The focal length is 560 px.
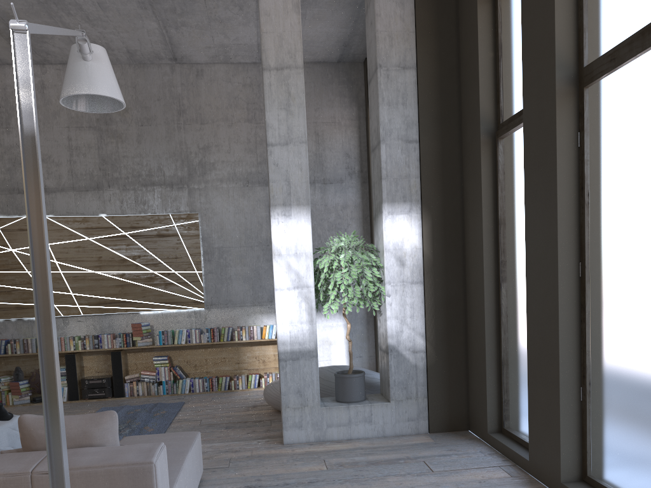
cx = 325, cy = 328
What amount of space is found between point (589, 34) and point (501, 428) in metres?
3.45

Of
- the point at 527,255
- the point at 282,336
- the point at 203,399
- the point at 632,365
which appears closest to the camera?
the point at 632,365

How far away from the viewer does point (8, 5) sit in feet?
21.8

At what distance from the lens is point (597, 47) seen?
12.2 feet

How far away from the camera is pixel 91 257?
338 inches

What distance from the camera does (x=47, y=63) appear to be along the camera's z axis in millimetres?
8386

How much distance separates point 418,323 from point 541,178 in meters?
2.09

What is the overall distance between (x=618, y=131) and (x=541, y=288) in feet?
3.94

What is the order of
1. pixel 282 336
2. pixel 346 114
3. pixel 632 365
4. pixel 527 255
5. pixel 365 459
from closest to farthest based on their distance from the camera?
pixel 632 365 → pixel 527 255 → pixel 365 459 → pixel 282 336 → pixel 346 114

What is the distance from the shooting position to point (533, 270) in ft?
14.4

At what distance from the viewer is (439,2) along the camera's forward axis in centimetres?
561

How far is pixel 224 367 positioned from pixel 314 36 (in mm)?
5129

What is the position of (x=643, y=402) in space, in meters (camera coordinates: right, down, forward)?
(1.98, 0.47, 3.48)

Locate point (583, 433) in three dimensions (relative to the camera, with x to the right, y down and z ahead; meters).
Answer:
(1.90, 0.77, 4.11)

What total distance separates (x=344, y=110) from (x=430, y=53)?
3463 mm

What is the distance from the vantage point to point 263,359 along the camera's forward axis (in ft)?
29.9

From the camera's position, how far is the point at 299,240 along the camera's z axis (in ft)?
18.5

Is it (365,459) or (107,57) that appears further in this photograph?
(365,459)

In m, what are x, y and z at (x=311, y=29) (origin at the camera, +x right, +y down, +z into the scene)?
(-0.20, -4.10, 7.66)

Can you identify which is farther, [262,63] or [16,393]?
[16,393]

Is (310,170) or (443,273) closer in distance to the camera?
(443,273)

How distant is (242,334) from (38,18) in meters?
4.95

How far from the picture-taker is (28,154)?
2.17m
